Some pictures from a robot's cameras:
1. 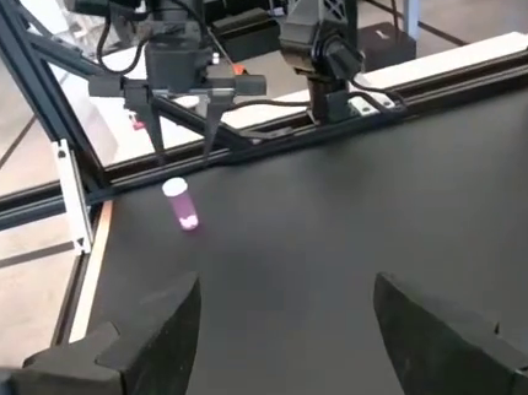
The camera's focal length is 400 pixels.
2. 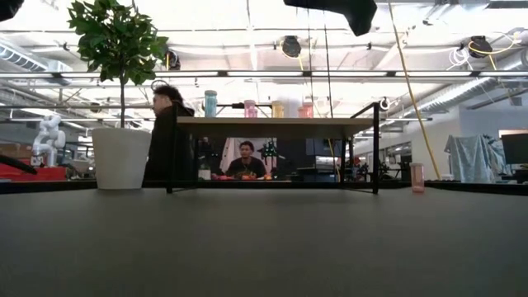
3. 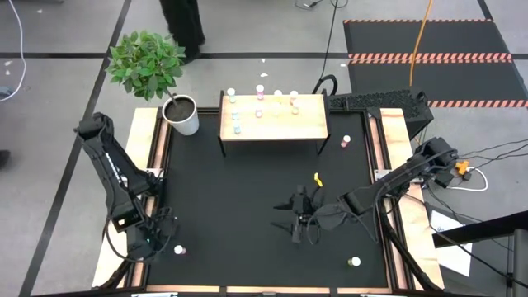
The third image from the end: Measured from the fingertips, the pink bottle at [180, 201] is 14.3 inches away.
